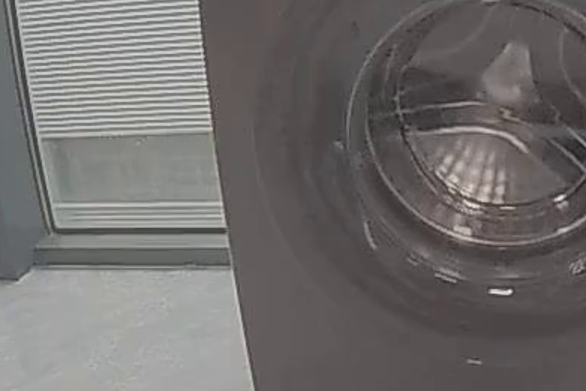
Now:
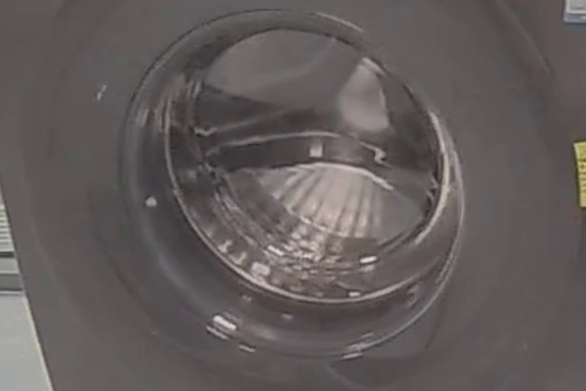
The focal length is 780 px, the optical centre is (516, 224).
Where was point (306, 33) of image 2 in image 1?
[521, 9]
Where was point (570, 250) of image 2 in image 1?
out of view
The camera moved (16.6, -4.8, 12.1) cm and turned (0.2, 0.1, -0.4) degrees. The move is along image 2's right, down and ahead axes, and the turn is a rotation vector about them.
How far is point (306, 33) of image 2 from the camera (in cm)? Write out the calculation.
Match in image 1: (521, 9)
Lens distortion: too large to triangulate
Estimated depth ≈ 58.7 cm
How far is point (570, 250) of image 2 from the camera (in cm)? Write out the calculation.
Match in image 1: out of view, so can't triangulate
Estimated depth ≈ 63.1 cm
